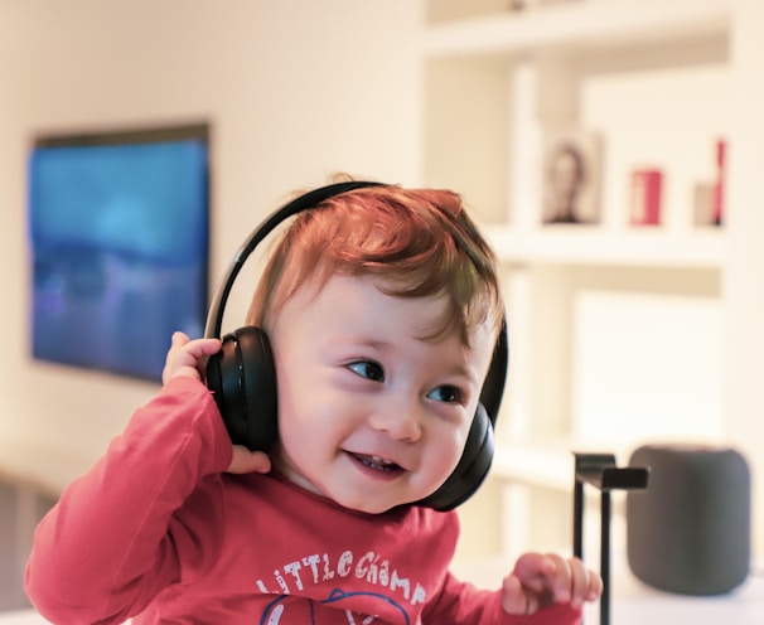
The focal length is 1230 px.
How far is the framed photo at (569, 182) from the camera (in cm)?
259.0
